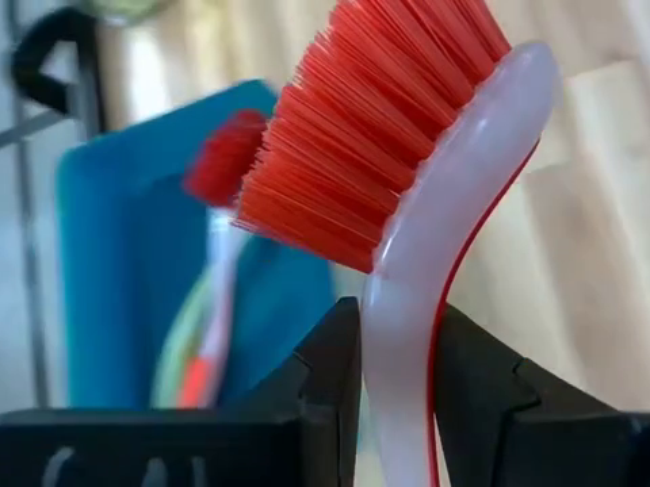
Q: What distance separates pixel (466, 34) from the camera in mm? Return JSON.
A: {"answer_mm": 77}
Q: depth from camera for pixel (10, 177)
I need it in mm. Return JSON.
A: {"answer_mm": 1857}
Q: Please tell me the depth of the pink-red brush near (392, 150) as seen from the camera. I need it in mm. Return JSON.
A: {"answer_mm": 80}
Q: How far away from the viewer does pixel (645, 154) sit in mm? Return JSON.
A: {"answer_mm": 238}
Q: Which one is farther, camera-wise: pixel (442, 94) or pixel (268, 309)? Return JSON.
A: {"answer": "pixel (268, 309)"}
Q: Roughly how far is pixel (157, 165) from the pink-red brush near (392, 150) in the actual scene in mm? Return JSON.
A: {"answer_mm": 325}
